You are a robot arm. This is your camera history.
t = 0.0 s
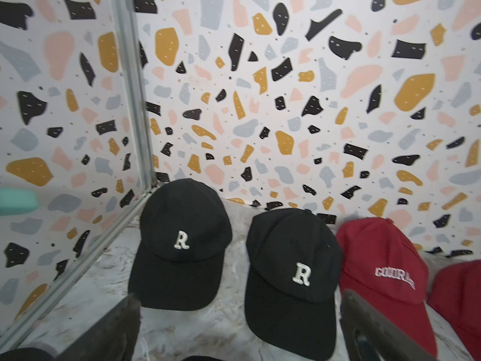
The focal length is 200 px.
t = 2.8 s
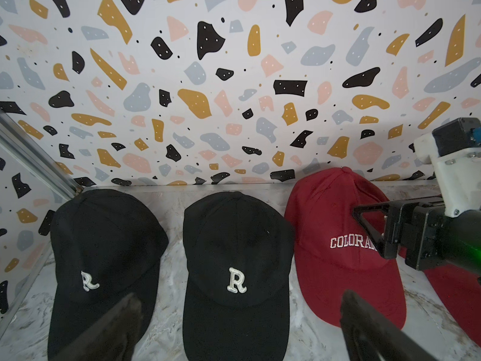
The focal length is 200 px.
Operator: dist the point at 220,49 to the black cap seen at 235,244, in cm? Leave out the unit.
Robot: 25.9
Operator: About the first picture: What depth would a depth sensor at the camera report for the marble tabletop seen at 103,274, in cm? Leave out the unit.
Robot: 35.7
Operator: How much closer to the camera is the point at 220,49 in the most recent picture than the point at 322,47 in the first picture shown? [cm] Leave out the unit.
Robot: 9.0
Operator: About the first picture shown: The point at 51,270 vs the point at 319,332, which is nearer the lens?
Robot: point at 319,332
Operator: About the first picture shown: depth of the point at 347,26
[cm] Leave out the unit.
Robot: 35.9
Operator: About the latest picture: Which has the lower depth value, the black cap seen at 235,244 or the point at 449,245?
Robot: point at 449,245
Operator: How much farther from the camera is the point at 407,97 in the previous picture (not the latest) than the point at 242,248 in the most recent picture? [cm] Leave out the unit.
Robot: 10.9
